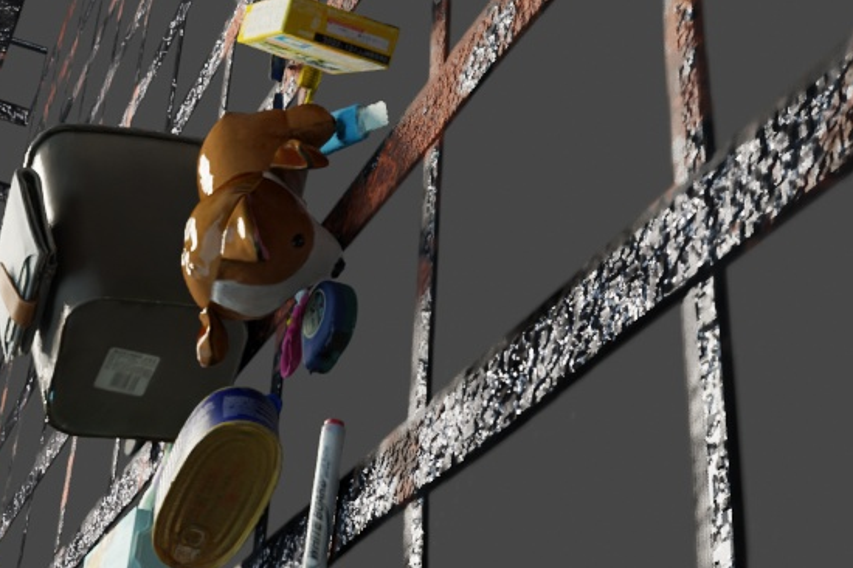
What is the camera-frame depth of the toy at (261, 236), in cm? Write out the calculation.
Opposite edges: (214, 123), (229, 352)
Physical size across the line of sight ~ 16.5 cm
Size in the image = sqrt((229 - 214)**2 + (352 - 123)**2) = 229 px
Focal length ~ 1420 px
Distance from the camera = focal length * physical size / size in the image = 1420 * 16.5 / 229 = 102.3 cm
